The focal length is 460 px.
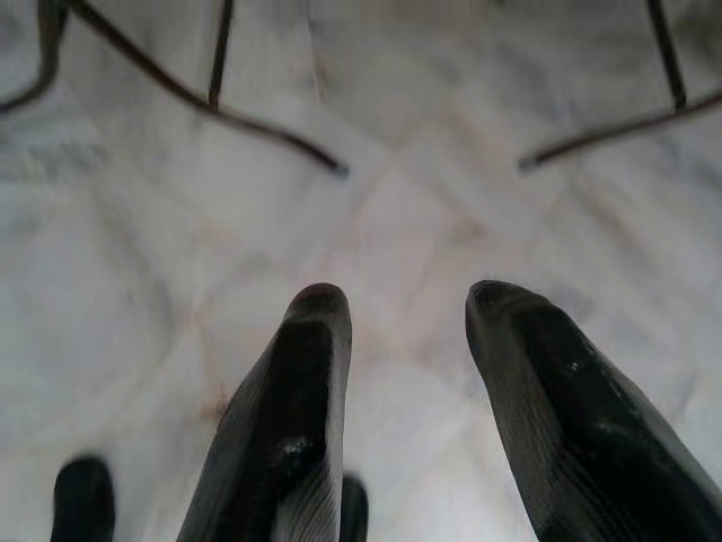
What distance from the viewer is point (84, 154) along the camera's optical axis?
824 millimetres

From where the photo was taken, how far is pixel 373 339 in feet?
2.335

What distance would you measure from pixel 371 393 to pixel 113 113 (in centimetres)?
69.6

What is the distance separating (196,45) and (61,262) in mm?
482

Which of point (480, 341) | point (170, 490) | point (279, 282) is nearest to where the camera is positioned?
point (480, 341)

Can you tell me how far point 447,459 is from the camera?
657 millimetres

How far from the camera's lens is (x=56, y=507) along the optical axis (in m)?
0.595

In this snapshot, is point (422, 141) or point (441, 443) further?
point (422, 141)

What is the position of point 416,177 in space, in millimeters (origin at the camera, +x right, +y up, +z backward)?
(98, 160, -826)

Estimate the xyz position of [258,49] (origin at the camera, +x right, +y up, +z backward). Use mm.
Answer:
(-206, 430, -898)

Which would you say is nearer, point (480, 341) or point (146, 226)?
point (480, 341)

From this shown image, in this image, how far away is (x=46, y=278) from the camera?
0.753 metres

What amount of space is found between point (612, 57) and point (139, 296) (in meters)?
0.997

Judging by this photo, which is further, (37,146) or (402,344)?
(37,146)

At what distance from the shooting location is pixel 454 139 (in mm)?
850

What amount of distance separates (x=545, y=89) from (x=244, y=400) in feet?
3.197

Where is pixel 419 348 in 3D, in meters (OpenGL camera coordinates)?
(0.088, -0.127, -0.710)

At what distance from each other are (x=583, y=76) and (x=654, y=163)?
0.219 m

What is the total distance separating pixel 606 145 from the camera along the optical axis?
0.858 metres

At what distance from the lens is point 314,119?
2.794 feet

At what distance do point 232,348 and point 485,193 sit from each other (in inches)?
20.03

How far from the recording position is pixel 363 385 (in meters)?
0.685

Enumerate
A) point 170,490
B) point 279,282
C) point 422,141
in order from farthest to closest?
point 422,141
point 279,282
point 170,490
